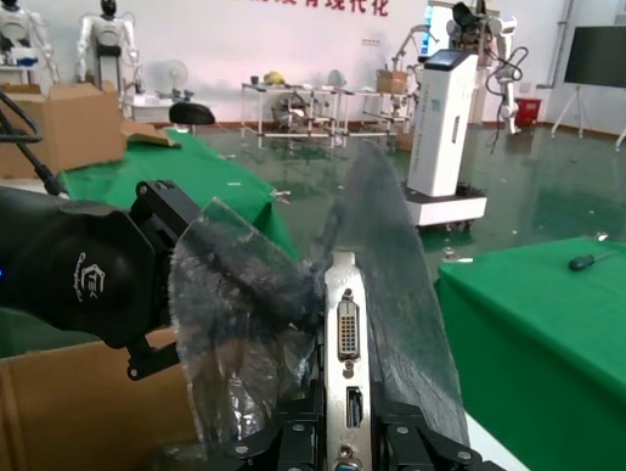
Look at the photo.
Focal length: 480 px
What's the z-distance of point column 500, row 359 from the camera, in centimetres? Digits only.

92.0

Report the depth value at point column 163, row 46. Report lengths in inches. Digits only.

224.6

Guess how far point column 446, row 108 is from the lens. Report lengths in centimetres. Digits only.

293.2

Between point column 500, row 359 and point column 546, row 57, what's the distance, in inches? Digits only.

335.2

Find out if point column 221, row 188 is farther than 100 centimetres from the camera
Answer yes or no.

Yes.

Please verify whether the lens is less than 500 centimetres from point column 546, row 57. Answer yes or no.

No.

